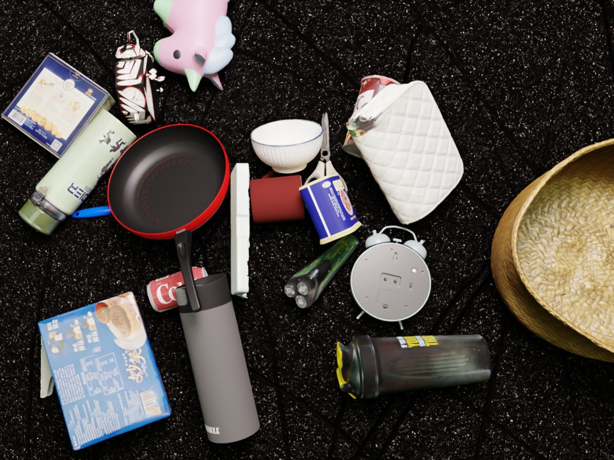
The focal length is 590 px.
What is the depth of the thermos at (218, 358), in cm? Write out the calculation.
Edge pixels: (199, 279), (236, 441)
Actual span across the view ≈ 25.5 cm
Span in pixels = √((236 - 199)² + (441 - 279)²) = 166 px
Distance = focal length · actual span / span in pixels = 590 · 25.5 / 166 = 90.6 cm
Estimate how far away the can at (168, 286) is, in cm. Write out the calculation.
Edge pixels: (147, 296), (207, 275)
Actual span across the view ≈ 10.4 cm
Span in pixels = √((207 - 147)² + (296 - 275)²) = 64 px
Distance = focal length · actual span / span in pixels = 590 · 10.4 / 64 = 95.9 cm
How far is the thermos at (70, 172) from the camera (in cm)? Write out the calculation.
Edge pixels: (121, 121), (31, 226)
Actual span across the view ≈ 23.5 cm
Span in pixels = √((121 - 31)² + (226 - 121)²) = 138 px
Distance = focal length · actual span / span in pixels = 590 · 23.5 / 138 = 100.5 cm
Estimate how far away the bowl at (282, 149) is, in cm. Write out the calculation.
Edge pixels: (250, 140), (322, 140)
Actual span across the view ≈ 11.8 cm
Span in pixels = 322 - 250 = 72 px
Distance = focal length · actual span / span in pixels = 590 · 11.8 / 72 = 96.7 cm
